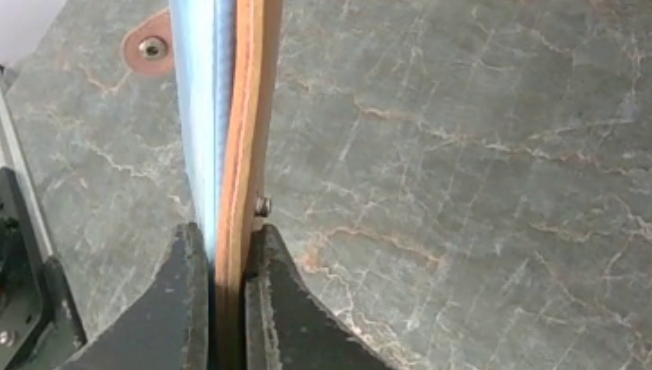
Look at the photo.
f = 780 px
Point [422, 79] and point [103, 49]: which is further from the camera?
point [103, 49]
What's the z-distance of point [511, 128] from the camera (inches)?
11.7
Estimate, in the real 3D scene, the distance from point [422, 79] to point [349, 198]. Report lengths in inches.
2.4
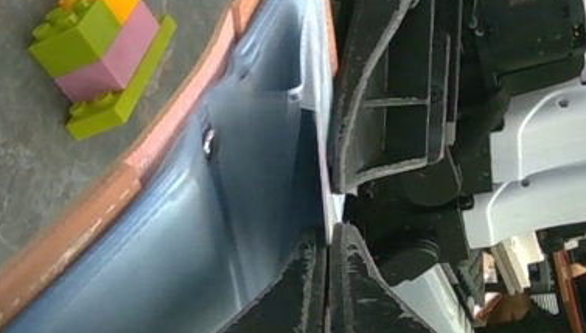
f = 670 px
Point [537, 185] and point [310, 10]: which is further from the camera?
point [537, 185]
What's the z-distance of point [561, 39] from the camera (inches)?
12.3
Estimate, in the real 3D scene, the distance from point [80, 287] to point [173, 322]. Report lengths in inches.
1.1
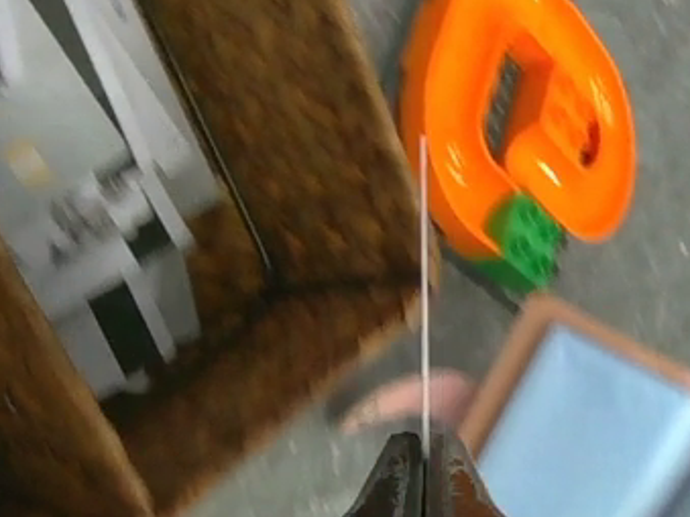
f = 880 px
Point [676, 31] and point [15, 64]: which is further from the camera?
point [676, 31]
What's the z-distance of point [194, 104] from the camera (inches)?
11.1
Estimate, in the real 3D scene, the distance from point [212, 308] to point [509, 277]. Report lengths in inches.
5.4
